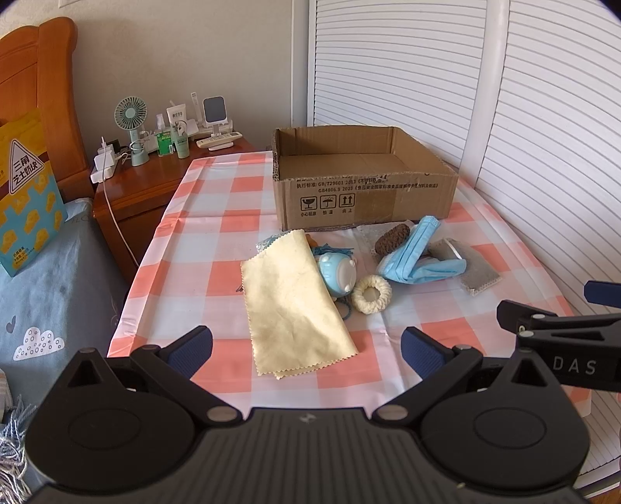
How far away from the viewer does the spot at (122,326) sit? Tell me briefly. Close to 26.8 centimeters.
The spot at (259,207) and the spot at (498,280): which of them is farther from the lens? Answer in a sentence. That would be the spot at (259,207).
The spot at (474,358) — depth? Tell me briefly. Close to 8.0 centimeters.
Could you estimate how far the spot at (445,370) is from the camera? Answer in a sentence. It's about 7.6 centimeters away.
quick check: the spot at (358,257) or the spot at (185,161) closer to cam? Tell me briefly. Looks like the spot at (358,257).
